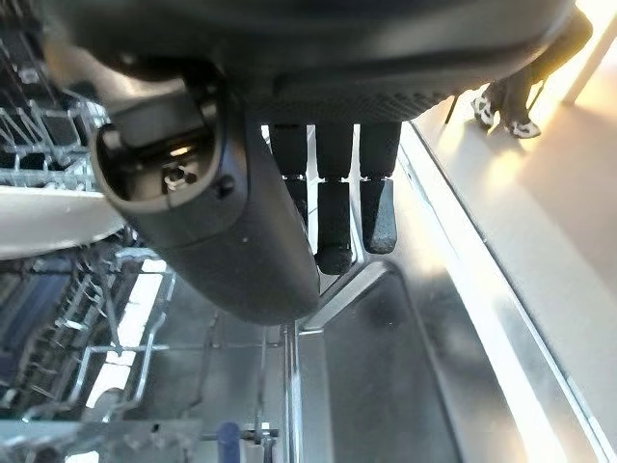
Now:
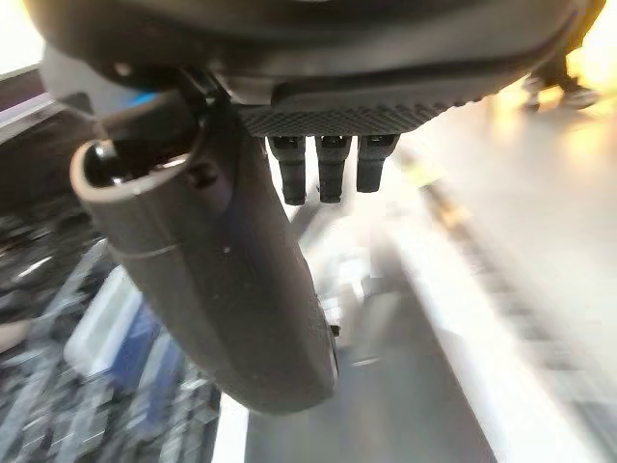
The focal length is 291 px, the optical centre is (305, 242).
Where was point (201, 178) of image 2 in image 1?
on the gripper
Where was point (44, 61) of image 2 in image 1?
moved
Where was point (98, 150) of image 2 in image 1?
on the gripper
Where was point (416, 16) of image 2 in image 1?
on the gripper
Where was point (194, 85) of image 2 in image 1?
on the gripper
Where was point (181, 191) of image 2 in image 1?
on the gripper
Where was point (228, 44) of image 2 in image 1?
on the gripper
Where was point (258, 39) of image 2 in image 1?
on the gripper
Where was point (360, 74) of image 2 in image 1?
on the gripper
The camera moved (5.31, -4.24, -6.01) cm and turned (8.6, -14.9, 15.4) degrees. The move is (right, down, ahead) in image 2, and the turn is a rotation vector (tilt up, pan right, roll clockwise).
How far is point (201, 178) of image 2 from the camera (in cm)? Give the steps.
Same point in image 1: it moves with the camera, so can't triangulate
Estimated depth ≈ 5.0 cm
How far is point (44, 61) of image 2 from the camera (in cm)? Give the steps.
Same point in image 1: it moved, so can't triangulate
Estimated depth ≈ 4.3 cm
